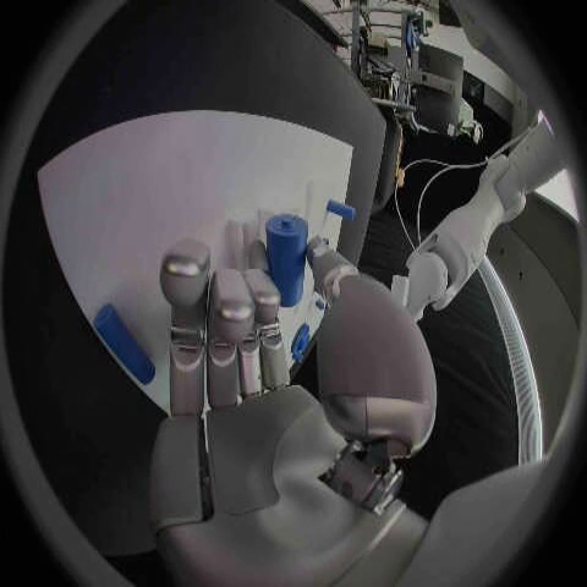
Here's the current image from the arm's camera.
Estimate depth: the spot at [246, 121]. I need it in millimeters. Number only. 93
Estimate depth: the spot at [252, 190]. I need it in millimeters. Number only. 122
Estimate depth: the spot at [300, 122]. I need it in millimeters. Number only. 139
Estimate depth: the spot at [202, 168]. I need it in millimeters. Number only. 83
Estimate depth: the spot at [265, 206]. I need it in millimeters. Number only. 141
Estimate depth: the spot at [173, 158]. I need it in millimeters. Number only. 67
